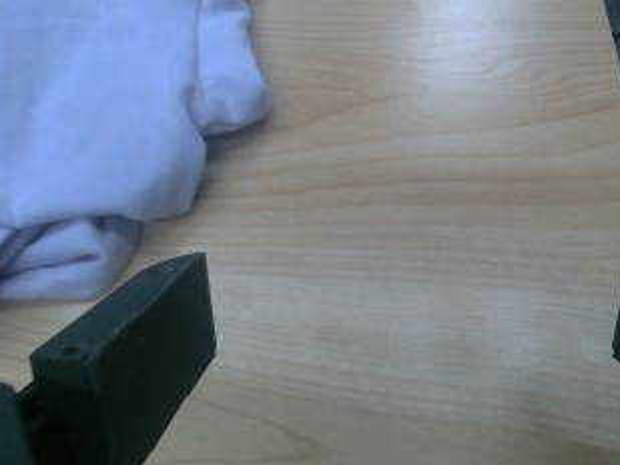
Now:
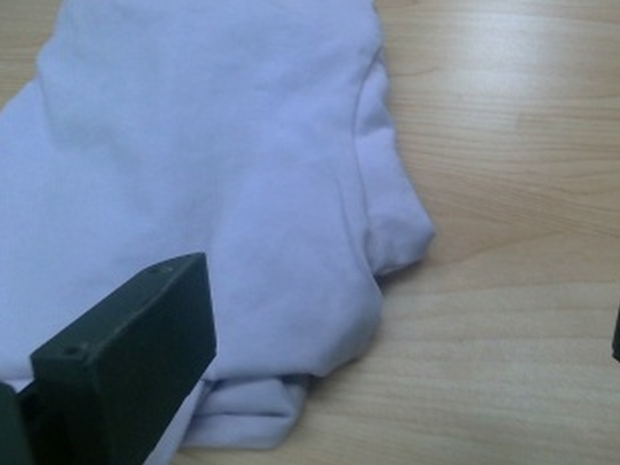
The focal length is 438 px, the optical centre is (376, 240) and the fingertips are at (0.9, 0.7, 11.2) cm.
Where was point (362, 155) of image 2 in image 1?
[203, 27]
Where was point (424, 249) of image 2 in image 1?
[260, 110]
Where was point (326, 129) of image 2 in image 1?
[170, 9]
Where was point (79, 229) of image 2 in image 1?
out of view
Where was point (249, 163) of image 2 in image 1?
[84, 37]
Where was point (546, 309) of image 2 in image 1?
[386, 160]
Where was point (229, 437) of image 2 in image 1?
[44, 287]
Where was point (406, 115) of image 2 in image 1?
[272, 6]
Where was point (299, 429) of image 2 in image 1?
[123, 280]
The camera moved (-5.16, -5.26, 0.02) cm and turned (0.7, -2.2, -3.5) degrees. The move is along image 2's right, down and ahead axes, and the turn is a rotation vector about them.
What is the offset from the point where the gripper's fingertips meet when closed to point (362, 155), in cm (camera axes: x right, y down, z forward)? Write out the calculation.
In image 1: (203, 27)
Lens distortion: small
With the camera's turn undone = (203, 27) rotated by (-0.7, 2.2, 3.5) degrees = (236, 27)
Disparity in y = 27 - 155 = -128 px
Pixels from centre = 27 - 240 = -213 px
Depth = (focal length * move down - pixels from centre * move ahead) / disparity = (438 * (-5.26) - (-213) * 0.02) / (-128) = (-2303.88 - (-4.26)) / (-128) = -2299.62 / (-128) = 18.0 cm
Right of the camera = (x - centre x) * depth / focal length = (362 - 376) * 18.0 / 438 = -0.6 cm
Down from the camera = (y - centre y) * depth / focal length = (155 - 240) * 18.0 / 438 = -3.5 cm
From the fingertips = (right, down, depth) - fingertips = (-0.6, -3.5, 18.0) - (0.9, 0.7, 11.2) = (-1.5, -4.2, 6.8) cm
Would the fingertips close on that exact spot? no
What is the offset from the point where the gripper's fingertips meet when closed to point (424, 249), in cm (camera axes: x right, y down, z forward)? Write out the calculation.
In image 1: (260, 110)
Lens distortion: small
With the camera's turn undone = (260, 110) rotated by (-0.7, 2.2, 3.5) degrees = (286, 111)
Disparity in x = 286 - 424 = -138 px
Pixels from centre = 286 - 376 = -90 px
Depth = (focal length * move right - pixels from centre * move ahead) / disparity = (438 * (-5.16) - (-90) * 0.02) / (-138) = (-2260.08 - (-1.8)) / (-138) = -2258.28 / (-138) = 16.4 cm
Right of the camera = (x - centre x) * depth / focal length = (424 - 376) * 16.4 / 438 = 1.8 cm
Down from the camera = (y - centre y) * depth / focal length = (249 - 240) * 16.4 / 438 = 0.3 cm
From the fingertips = (right, down, depth) - fingertips = (1.8, 0.3, 16.4) - (0.9, 0.7, 11.2) = (0.9, -0.4, 5.2) cm
Would the fingertips close on that exact spot? no
